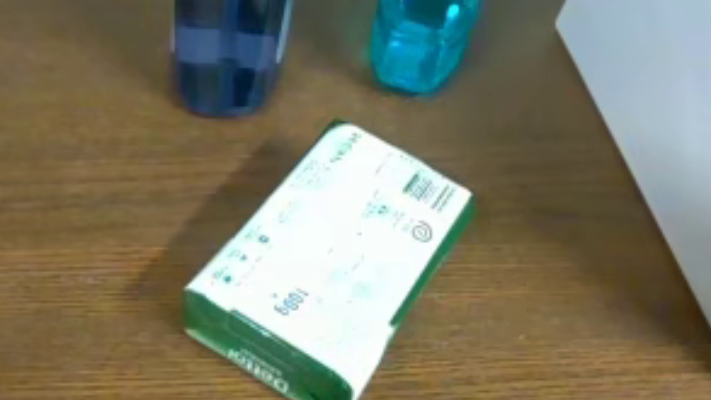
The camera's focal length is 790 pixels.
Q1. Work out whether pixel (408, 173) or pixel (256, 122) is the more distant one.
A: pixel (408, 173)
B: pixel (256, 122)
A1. B

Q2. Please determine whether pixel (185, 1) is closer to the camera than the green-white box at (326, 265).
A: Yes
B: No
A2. B

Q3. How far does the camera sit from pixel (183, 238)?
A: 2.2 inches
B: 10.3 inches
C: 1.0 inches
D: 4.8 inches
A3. B

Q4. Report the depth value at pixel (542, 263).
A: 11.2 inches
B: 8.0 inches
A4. A

